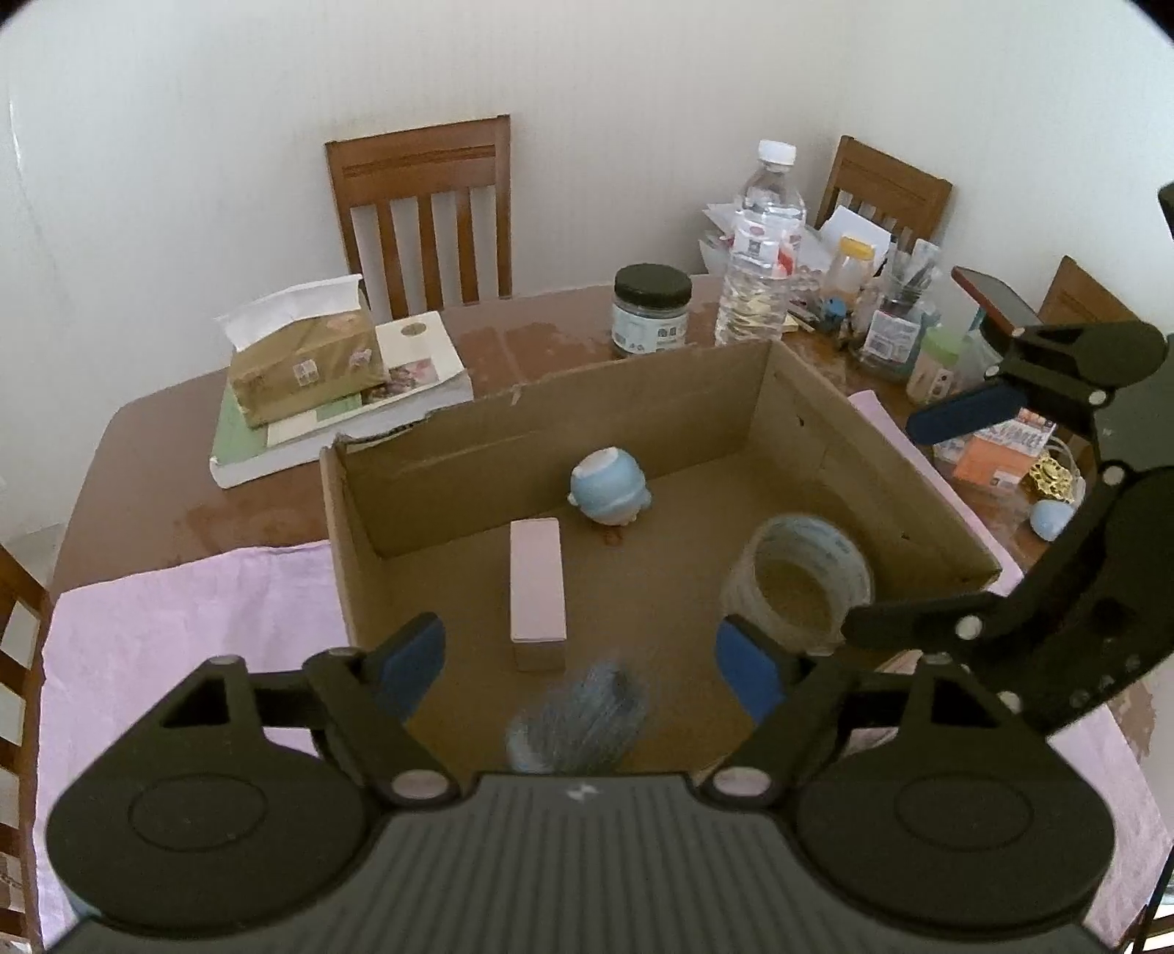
more distant: the pink cloth or the tissue box at (305, 364): tissue box
3D dist the dark-lidded jar at (651, 309) to the open cardboard box at (588, 397) (m): 0.18
gripper opening for the small blue figurine (m): 0.05
length estimate for the pink carton (m): 0.09
depth reading for the tape roll (m): 0.32
width across the pink carton (m): 0.03
